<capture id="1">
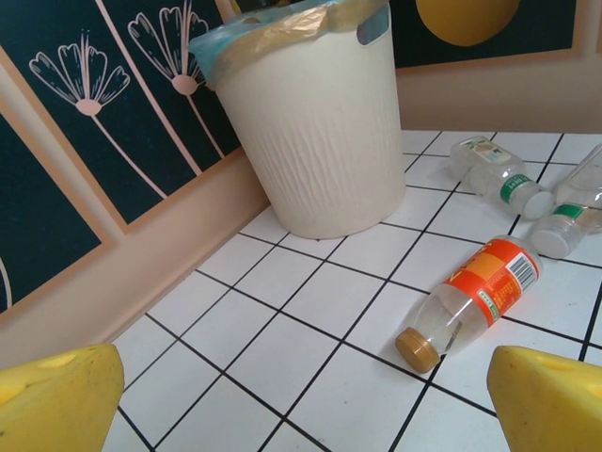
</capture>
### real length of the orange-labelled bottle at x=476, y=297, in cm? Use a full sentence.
The length of the orange-labelled bottle at x=476, y=297 is about 16.1 cm.

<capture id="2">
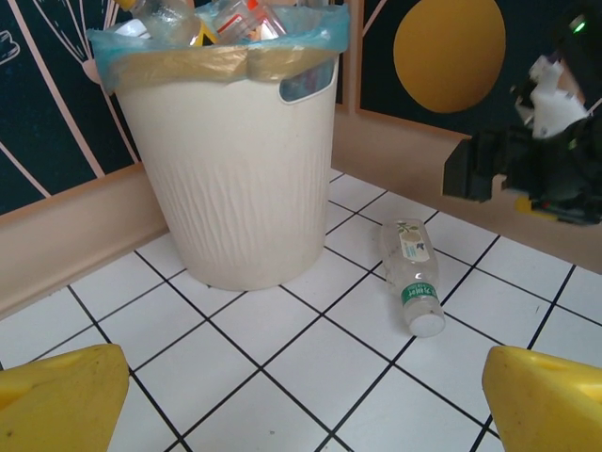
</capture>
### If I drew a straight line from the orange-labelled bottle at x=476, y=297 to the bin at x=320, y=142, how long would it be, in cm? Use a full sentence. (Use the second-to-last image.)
The real-world distance between the orange-labelled bottle at x=476, y=297 and the bin at x=320, y=142 is approximately 24.8 cm.

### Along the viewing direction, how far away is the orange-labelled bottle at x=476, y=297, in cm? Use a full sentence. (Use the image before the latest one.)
Seen from the camera, the orange-labelled bottle at x=476, y=297 lies at a depth of 33.6 cm.

